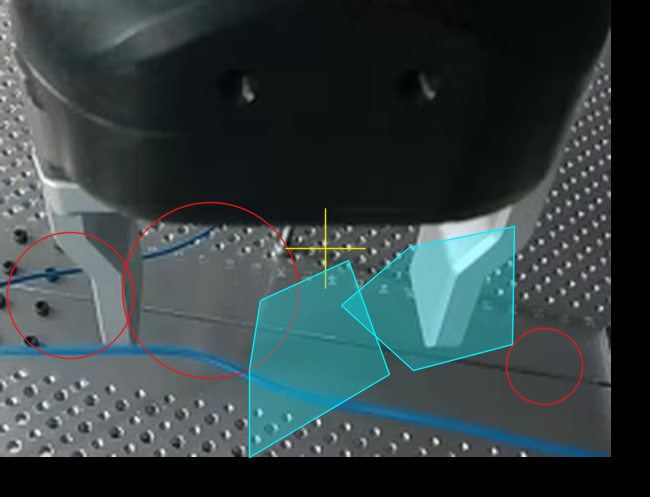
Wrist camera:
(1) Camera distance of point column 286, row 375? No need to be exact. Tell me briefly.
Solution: Close to 22 inches.
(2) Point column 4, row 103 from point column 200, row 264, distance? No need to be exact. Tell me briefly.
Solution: I'd say 9 inches.
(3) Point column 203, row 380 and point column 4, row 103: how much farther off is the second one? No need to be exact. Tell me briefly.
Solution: By about 5 inches.
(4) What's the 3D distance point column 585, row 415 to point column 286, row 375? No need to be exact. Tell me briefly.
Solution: About 8 inches apart.
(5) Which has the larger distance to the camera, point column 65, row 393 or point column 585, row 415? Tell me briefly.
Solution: Point column 585, row 415, I'd say.
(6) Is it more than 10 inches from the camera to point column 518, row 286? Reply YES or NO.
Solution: YES.
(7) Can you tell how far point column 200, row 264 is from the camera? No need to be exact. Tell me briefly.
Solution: Depth: 24 inches.
